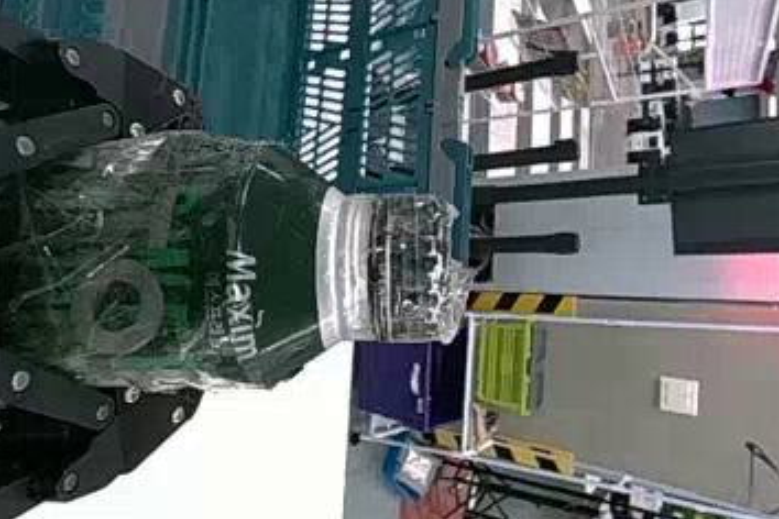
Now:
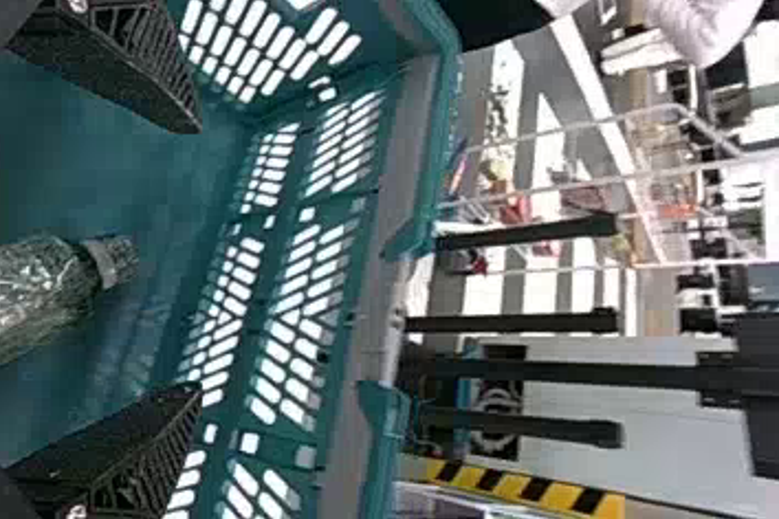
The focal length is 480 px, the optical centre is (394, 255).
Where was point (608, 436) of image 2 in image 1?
[568, 244]
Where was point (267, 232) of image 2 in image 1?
[344, 61]
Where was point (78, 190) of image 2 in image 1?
[209, 36]
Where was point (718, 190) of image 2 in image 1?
[672, 29]
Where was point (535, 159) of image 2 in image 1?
[495, 5]
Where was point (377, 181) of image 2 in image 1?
[432, 15]
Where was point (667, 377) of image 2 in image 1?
[615, 186]
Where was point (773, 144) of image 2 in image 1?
out of view
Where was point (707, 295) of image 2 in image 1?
[653, 137]
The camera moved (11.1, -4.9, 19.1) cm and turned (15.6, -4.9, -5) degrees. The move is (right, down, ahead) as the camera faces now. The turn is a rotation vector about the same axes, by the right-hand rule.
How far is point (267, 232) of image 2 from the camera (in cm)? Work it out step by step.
Match in image 1: (344, 61)
Lens distortion: small
With the camera's turn undone = (344, 61) rotated by (-15.6, 4.9, 5) degrees = (398, 200)
Parallax in x = 398 - 267 = 131 px
Pixels from centre = 398 - 394 = 4 px
Depth = (focal length * move right - pixels from centre * move ahead) / parallax = (480 * 11.1 - 4 * 19.1) / 131 = (5328 - 76.4) / 131 = 5251.6 / 131 = 40.1 cm
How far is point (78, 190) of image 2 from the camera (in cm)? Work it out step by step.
Match in image 1: (209, 36)
Lens distortion: small
With the camera's turn undone = (209, 36) rotated by (-15.6, 4.9, 5) degrees = (280, 171)
Parallax in x = 280 - 78 = 202 px
Pixels from centre = 280 - 394 = -114 px
Depth = (focal length * move right - pixels from centre * move ahead) / parallax = (480 * 11.1 - (-114) * 19.1) / 202 = (5328 - (-2177.4)) / 202 = 7505.4 / 202 = 37.2 cm
